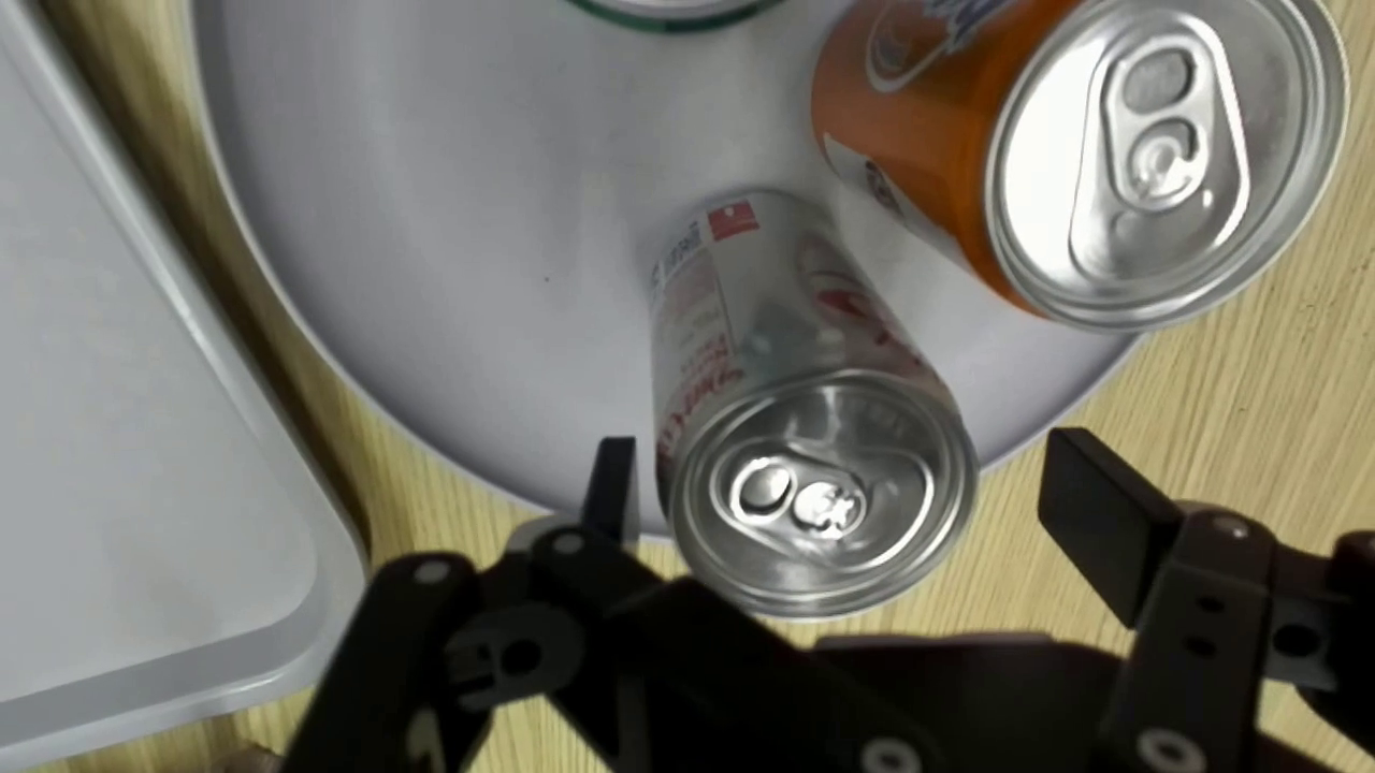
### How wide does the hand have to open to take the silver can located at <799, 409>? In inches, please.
2.1 inches.

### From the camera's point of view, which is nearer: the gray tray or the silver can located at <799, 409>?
The silver can.

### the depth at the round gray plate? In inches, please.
8.6 inches.

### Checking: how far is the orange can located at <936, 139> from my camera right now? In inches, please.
5.0 inches.

